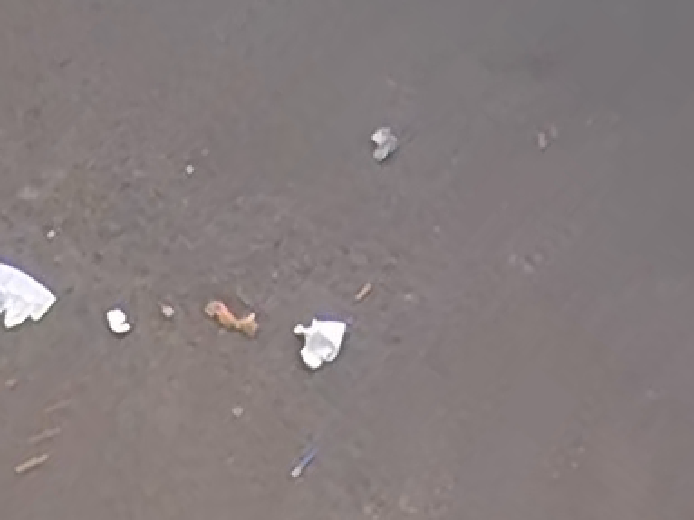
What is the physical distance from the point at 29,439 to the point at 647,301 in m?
1.087

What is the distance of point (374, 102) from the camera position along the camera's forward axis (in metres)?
1.789

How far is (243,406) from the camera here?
1447mm

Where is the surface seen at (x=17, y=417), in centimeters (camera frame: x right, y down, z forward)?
(-44.1, 21.1, 139.1)

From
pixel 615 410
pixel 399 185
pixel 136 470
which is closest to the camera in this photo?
pixel 136 470

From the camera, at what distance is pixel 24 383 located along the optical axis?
1.414m

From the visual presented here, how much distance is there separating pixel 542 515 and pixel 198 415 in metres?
0.470

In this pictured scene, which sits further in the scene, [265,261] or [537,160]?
[537,160]

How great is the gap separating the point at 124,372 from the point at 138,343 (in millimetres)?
51

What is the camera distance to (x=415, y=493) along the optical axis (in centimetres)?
140.1

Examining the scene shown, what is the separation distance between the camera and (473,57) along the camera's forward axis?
196.1 centimetres

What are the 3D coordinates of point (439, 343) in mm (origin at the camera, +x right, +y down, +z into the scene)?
(134, 122, 1568)

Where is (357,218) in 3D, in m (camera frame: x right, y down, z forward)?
(0.016, -0.065, 1.663)

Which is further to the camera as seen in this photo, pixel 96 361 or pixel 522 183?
pixel 522 183

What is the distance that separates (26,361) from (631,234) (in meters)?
1.028

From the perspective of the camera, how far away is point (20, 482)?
1339 millimetres

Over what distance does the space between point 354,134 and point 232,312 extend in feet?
1.338

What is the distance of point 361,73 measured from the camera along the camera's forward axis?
1787mm

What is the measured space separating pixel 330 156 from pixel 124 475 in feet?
2.106

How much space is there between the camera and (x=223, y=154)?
1.697 metres

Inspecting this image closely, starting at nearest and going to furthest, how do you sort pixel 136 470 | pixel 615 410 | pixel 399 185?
pixel 136 470 → pixel 615 410 → pixel 399 185

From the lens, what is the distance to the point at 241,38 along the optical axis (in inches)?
72.40
